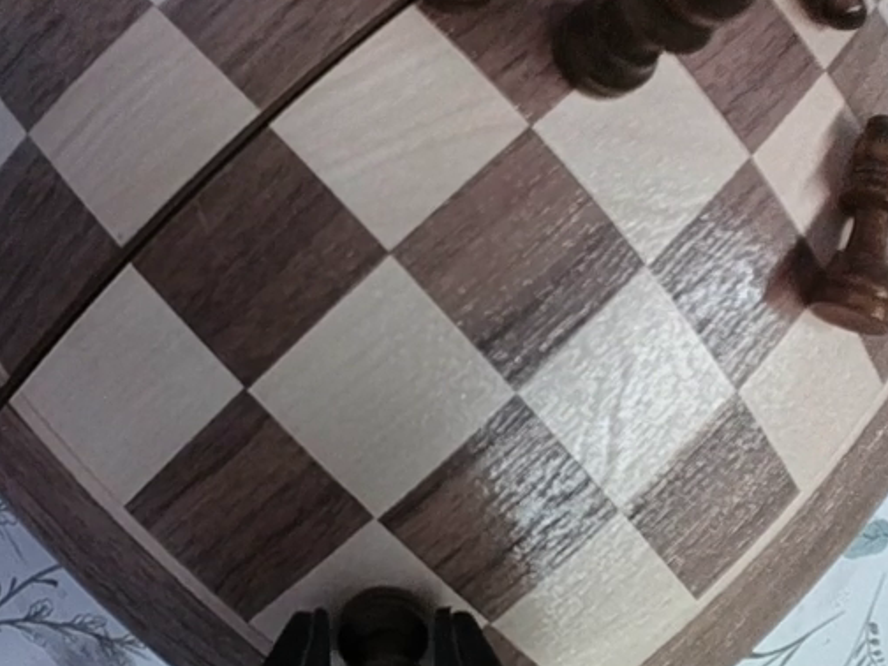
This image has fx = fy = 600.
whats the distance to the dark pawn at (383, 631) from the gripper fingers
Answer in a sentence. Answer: The gap between the jaw tips and the dark pawn at (383, 631) is about 9 millimetres.
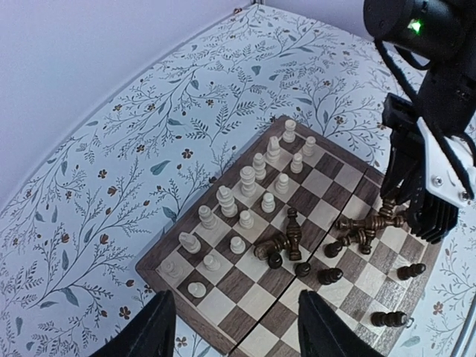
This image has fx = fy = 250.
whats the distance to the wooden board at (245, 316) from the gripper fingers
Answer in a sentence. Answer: The gap between the jaw tips and the wooden board at (245, 316) is about 165 millimetres.
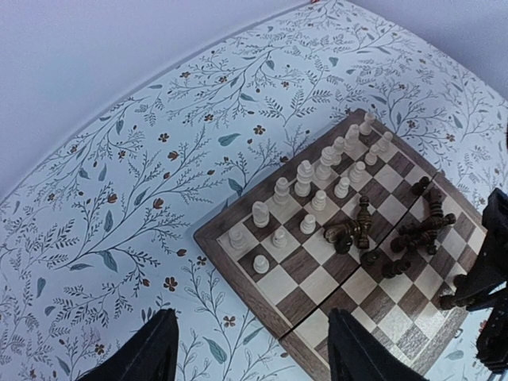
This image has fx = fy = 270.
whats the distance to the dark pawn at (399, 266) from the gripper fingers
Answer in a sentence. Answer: The gap between the jaw tips and the dark pawn at (399, 266) is about 188 millimetres.
